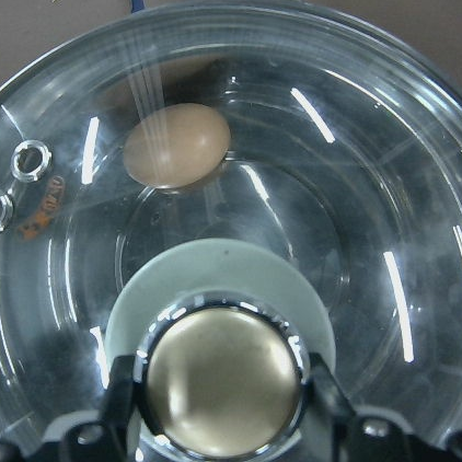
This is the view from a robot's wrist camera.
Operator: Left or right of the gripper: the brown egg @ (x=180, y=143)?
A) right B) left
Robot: B) left
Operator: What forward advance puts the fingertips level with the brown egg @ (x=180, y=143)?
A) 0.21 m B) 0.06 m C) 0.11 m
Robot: C) 0.11 m
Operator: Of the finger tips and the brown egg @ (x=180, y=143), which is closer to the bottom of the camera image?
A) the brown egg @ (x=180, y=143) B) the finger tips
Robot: B) the finger tips
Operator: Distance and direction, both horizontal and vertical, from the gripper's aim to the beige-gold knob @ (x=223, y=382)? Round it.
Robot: 0.00 m to the right, 0.01 m up
